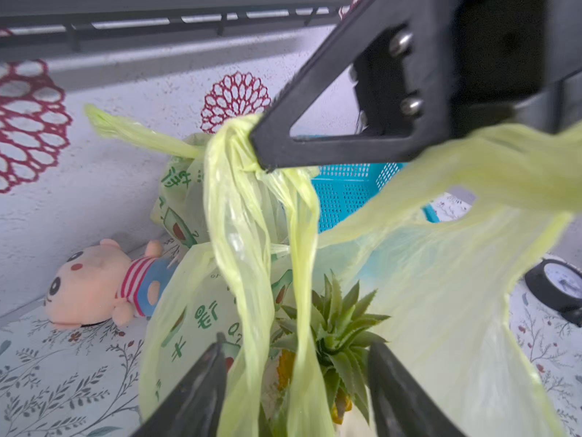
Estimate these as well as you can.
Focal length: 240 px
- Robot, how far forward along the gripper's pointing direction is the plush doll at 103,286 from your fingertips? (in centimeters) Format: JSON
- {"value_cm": 19.9}
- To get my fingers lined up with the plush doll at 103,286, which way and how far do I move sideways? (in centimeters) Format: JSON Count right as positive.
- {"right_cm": -27.6}
